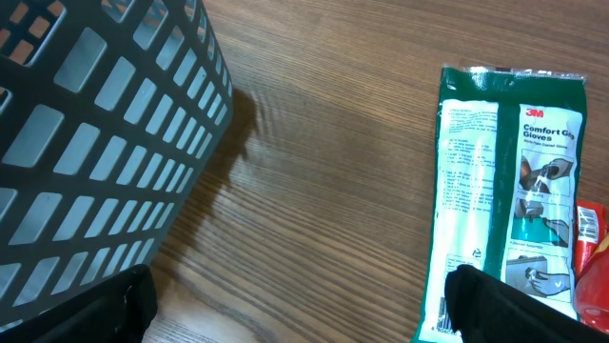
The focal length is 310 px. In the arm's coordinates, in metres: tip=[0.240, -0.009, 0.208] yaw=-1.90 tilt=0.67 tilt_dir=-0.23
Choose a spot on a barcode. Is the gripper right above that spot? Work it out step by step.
Barcode: at (588, 220)
Spot straight below the gripper: (320, 252)
Offset right in the image ~ 0.248 m
Offset up in the image ~ 0.033 m
Image right, in the arm's axes = (cos(yaw), sin(yaw)) = (cos(-1.90), sin(-1.90)) = (-0.323, -0.946)
Image up, in the arm's axes = (-sin(yaw), cos(yaw)) = (0.946, -0.323)
Move = offset right * image right + offset up * image up = 0.248 * (-0.323, -0.946) + 0.033 * (0.946, -0.323) = (-0.049, -0.245) m
New position = tip + move = (0.240, -0.009) + (-0.049, -0.245) = (0.191, -0.254) m
Distance to move = sqrt((-0.049)**2 + (-0.245)**2) = 0.250 m
Lined up (within 0.02 m)? 0.250 >= 0.02, so no
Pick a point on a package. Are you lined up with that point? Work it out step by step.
Package: at (510, 122)
Spot straight below the gripper: (320, 252)
Offset right in the image ~ 0.186 m
Offset up in the image ~ 0.127 m
Image right, in the arm's axes = (cos(yaw), sin(yaw)) = (cos(-1.90), sin(-1.90)) = (-0.323, -0.946)
Image up, in the arm's axes = (-sin(yaw), cos(yaw)) = (0.946, -0.323)
Move = offset right * image right + offset up * image up = 0.186 * (-0.323, -0.946) + 0.127 * (0.946, -0.323) = (0.060, -0.217) m
New position = tip + move = (0.240, -0.009) + (0.060, -0.217) = (0.300, -0.226) m
Distance to move = sqrt(0.060**2 + (-0.217)**2) = 0.225 m
Lined up (within 0.02 m)? 0.225 >= 0.02, so no
